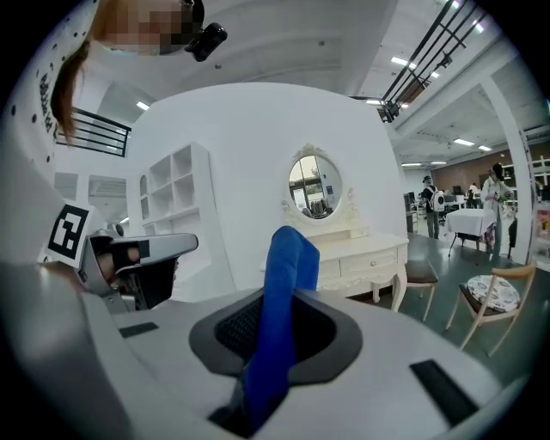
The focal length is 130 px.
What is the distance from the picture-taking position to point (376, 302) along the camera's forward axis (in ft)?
3.296

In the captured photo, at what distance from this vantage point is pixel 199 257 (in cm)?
127.2

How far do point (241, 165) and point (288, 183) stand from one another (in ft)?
1.591

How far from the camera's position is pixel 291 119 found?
103.5cm

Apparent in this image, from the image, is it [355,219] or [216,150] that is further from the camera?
[216,150]

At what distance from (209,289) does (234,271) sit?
364 millimetres

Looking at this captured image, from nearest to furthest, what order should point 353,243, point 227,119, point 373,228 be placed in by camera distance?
point 353,243
point 373,228
point 227,119

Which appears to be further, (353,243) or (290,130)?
(290,130)

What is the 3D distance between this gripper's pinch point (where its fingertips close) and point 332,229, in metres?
0.985

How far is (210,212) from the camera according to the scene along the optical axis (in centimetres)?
113.8

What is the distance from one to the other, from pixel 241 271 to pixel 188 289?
0.583m

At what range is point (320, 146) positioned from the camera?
101.8 cm

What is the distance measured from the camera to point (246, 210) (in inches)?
46.91

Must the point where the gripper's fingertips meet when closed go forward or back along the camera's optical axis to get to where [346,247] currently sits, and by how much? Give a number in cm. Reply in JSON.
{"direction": "forward", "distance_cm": 69.9}

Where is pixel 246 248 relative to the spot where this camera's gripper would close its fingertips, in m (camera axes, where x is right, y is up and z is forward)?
(-0.301, -0.195, 1.122)

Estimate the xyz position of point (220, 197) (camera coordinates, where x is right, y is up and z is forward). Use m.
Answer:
(-0.573, 0.260, 1.220)

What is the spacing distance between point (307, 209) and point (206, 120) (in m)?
1.506

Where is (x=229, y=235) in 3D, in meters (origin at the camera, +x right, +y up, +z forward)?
(-0.477, -0.125, 1.242)

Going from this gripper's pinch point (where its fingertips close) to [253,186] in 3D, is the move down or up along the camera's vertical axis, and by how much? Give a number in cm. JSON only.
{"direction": "up", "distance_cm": 38.7}

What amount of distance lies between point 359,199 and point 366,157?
0.407 metres

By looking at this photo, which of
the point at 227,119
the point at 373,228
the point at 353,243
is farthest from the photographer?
the point at 227,119

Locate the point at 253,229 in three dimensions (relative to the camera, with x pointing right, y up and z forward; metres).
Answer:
(-0.224, -0.062, 1.199)

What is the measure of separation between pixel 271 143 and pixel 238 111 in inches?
22.80

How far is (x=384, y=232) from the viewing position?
1.003 metres

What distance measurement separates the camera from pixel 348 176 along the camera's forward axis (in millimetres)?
1008

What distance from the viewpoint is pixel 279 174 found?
1.102 metres

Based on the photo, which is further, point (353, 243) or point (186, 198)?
point (186, 198)
